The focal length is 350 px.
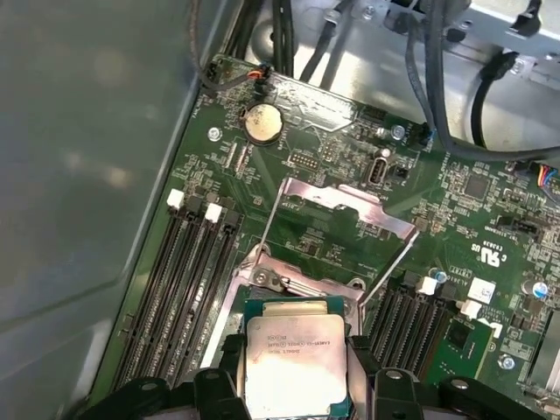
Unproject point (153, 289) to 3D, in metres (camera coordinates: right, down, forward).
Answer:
(-0.068, 0.041, 0.190)

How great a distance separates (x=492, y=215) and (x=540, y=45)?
101 mm

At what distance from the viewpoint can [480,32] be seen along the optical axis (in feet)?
0.394

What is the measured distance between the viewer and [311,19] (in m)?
0.211

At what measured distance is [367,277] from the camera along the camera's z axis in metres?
0.193

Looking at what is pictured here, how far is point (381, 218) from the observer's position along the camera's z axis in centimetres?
14.6

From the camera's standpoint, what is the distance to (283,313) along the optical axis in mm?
159

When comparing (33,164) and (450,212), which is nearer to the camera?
(33,164)

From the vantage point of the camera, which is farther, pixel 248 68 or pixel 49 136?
pixel 248 68

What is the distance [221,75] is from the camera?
0.634ft

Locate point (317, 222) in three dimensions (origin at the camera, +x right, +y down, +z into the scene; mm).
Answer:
(22, 5, 193)

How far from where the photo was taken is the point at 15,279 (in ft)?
0.344

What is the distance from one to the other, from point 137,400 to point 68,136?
80 millimetres

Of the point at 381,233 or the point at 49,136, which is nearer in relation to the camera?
the point at 49,136

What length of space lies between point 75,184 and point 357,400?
12.8 cm

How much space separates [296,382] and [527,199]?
0.528 ft

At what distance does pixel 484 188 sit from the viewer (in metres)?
0.193

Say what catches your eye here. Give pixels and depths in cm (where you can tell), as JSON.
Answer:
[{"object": "cpu cover", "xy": [351, 206]}, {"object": "coin battery", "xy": [262, 124], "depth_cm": 18.8}]
